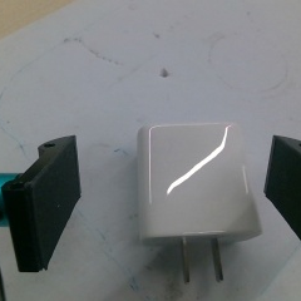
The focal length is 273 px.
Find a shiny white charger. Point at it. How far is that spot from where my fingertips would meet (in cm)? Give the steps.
Where the fingertips would meet: pixel (172, 168), depth ≈ 11.4 cm
Shiny white charger: pixel (197, 182), depth ≈ 11.0 cm
Forward = object depth - fingertip depth = 11.0 - 11.4 = -0.4 cm
Right of the fingertips ≈ 1.0 cm
Down from the fingertips ≈ 0.5 cm
Straight-line distance = sqrt(forward^2 + right^2 + down^2) = sqrt((-0.4)^2 + 1.0^2 + 0.5^2) = 1.2 cm
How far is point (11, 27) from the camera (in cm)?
18.4
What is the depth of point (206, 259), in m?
0.12
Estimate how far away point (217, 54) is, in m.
0.17
